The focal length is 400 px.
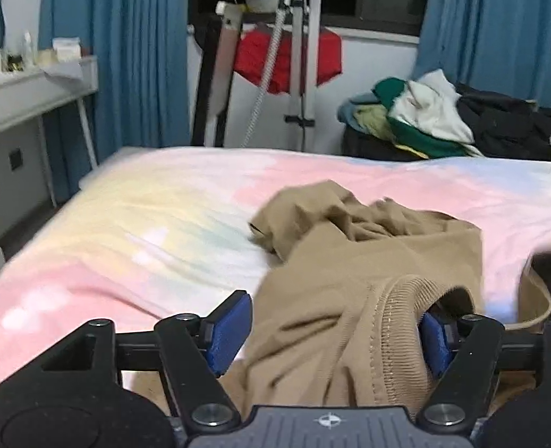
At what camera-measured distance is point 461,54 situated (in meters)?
1.489

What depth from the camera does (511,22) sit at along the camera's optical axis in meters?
1.367

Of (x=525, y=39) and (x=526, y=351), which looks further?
(x=525, y=39)

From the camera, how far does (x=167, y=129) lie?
177.4 cm

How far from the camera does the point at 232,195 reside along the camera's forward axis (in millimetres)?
526

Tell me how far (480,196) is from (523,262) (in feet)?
0.535

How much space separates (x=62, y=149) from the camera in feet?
5.923

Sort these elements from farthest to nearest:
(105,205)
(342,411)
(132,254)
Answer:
1. (105,205)
2. (132,254)
3. (342,411)

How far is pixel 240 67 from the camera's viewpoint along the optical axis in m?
1.315

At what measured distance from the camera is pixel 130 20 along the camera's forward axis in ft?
5.129

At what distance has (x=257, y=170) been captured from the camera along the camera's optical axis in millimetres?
589

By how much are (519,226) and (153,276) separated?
472 mm

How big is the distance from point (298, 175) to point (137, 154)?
27.1 cm

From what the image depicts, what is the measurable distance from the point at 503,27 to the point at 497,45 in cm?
9.7

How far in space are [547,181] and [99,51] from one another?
183.0cm

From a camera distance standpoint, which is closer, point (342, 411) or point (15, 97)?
point (342, 411)

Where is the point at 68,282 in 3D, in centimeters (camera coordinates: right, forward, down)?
(-20.4, 34.9, 5.8)

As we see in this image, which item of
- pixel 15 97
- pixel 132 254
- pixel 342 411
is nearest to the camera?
pixel 342 411

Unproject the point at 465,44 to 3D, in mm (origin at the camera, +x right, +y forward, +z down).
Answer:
(814, 1462, -787)

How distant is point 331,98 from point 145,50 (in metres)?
0.884

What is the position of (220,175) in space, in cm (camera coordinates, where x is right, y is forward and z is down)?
(-8.0, 56.9, -7.0)

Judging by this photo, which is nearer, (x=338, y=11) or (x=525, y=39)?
(x=525, y=39)

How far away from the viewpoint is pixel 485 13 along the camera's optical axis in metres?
1.352
